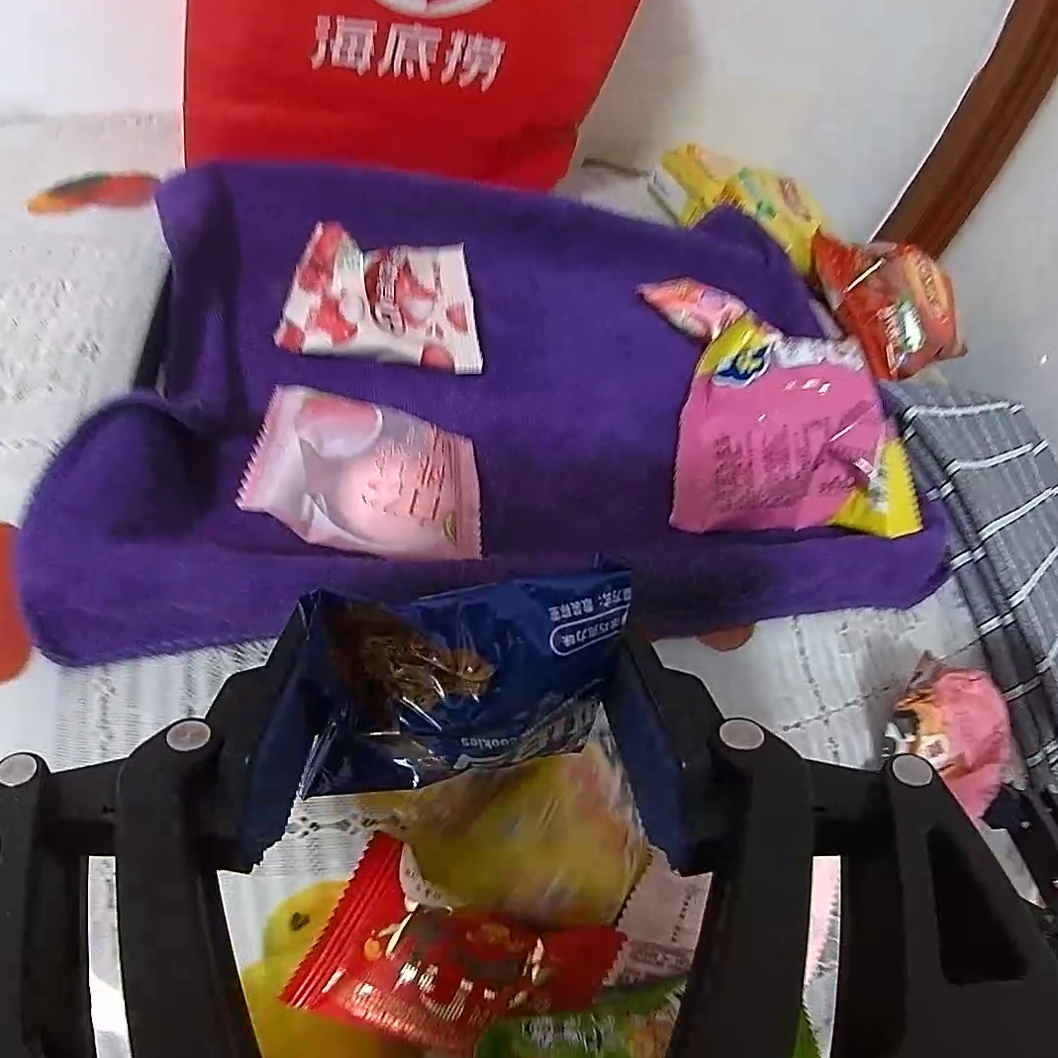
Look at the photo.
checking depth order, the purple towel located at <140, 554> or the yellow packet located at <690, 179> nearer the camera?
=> The purple towel.
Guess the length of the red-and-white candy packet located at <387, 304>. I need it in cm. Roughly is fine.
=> 7 cm.
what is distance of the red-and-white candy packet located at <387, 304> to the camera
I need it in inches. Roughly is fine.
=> 9 in.
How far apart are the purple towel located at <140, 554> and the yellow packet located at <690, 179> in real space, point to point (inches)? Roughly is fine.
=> 16 in.
